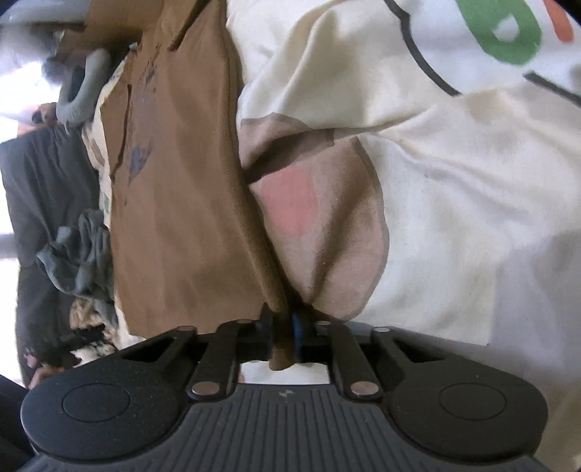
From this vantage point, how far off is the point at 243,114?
Around 0.134 m.
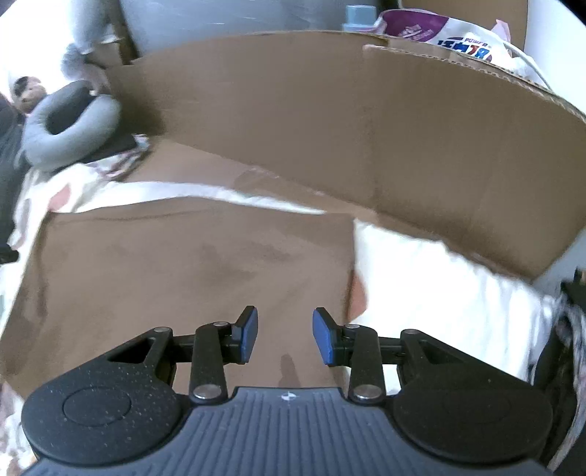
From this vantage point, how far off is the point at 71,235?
Around 0.345 m.
